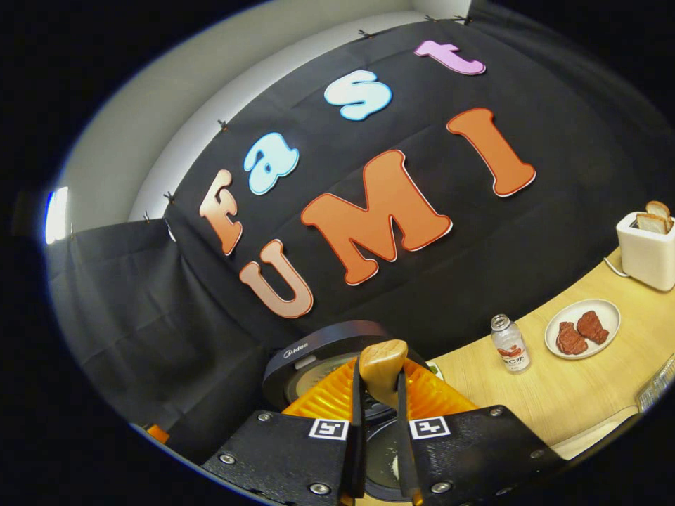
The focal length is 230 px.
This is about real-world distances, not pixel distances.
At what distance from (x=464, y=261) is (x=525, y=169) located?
0.365m

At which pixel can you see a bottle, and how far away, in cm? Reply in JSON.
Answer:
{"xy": [510, 344], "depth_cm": 30.9}

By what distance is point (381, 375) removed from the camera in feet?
0.351

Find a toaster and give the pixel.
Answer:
(650, 249)

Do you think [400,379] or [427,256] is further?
[427,256]

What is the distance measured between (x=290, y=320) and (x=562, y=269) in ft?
3.306

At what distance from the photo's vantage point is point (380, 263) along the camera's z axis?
0.641m

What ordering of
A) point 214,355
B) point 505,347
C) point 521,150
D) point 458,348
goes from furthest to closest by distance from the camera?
point 214,355 > point 458,348 > point 521,150 > point 505,347

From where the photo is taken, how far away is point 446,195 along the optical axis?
52.8cm

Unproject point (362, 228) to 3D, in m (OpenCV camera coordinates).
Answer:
(0.070, -0.080, 0.633)

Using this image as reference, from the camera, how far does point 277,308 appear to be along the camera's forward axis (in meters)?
0.871

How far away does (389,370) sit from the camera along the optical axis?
0.347 feet

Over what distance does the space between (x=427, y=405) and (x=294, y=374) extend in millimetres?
199

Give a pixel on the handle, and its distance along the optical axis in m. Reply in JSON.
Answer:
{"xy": [382, 371], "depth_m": 0.106}

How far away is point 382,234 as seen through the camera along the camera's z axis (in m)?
0.616

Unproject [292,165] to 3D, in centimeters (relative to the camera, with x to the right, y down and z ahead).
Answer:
(-15.5, -32.1, 67.8)

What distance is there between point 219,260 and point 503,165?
112.7cm

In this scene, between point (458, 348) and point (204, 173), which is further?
point (204, 173)

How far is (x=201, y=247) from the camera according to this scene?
37.34 inches

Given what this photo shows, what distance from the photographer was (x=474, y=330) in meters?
0.574
